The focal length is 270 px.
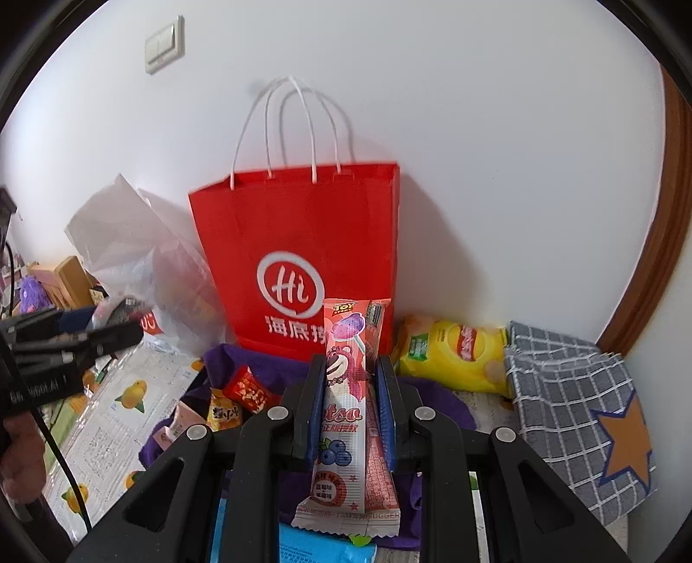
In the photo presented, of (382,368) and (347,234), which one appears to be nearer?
(382,368)

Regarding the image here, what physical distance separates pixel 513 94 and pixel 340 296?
1.024 ft

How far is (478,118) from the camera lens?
0.227m

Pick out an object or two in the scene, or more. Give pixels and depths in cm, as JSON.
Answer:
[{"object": "pink lollipop packet", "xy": [346, 407], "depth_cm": 9.6}]

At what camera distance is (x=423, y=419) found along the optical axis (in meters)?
0.074

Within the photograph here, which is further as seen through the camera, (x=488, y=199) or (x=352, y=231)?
(x=488, y=199)

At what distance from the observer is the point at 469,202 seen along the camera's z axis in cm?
29.3

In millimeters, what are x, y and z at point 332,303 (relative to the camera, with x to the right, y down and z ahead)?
(-10, 4, 135)

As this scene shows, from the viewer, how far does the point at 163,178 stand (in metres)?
0.336

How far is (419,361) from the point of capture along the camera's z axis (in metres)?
0.335

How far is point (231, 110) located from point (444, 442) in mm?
392

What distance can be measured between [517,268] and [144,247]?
52.3cm

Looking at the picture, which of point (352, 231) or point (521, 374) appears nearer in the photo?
point (352, 231)

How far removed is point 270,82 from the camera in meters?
0.236

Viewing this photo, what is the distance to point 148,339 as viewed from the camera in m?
0.378

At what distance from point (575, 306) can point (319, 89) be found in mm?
503

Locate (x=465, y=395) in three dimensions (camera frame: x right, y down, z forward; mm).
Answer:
(158, 139, 328)

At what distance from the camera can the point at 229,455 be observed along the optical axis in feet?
0.212
